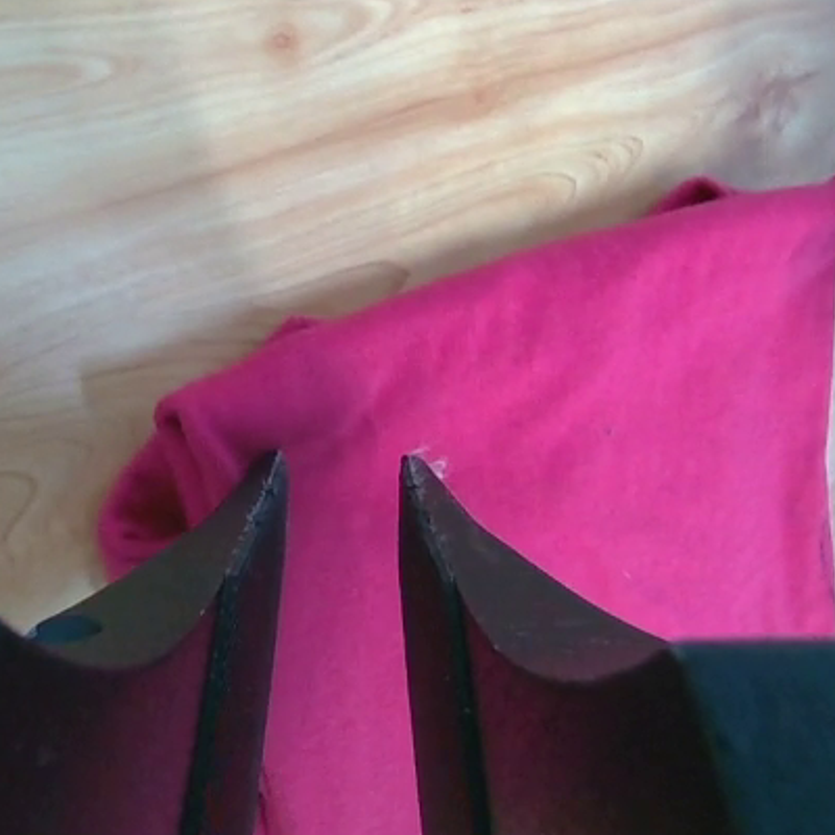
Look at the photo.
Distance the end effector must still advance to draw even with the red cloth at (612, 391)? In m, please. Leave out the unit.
0.050
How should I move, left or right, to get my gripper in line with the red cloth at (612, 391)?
right
